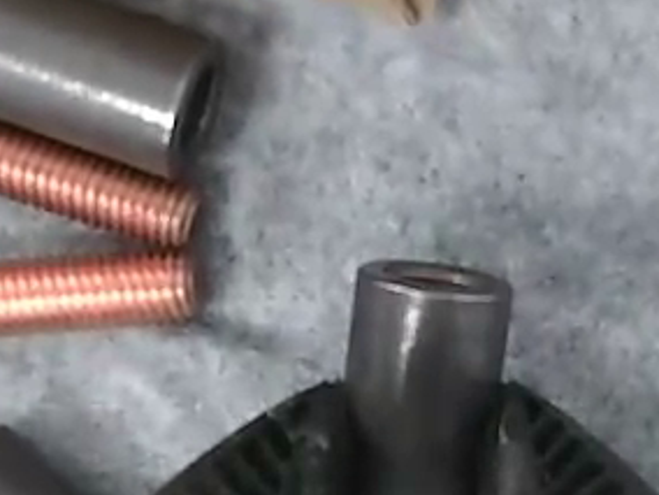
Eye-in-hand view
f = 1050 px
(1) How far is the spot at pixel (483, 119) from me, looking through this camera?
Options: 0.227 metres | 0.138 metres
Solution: 0.138 metres
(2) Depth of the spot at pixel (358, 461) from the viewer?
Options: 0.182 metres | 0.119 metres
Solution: 0.119 metres
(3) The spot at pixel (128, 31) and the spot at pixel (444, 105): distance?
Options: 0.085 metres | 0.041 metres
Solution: 0.041 metres
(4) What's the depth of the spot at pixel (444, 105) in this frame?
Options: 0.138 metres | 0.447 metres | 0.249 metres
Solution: 0.138 metres
